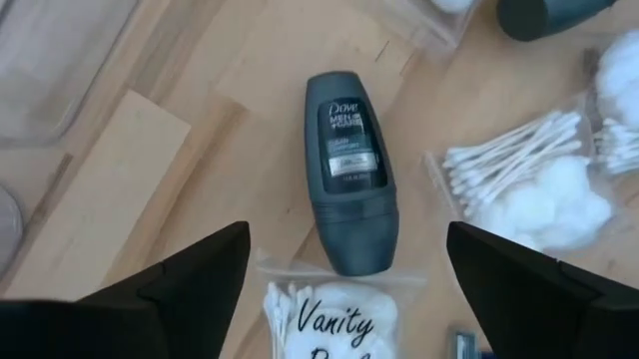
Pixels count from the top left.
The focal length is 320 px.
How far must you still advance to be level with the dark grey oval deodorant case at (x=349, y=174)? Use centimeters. 5.6 centimeters
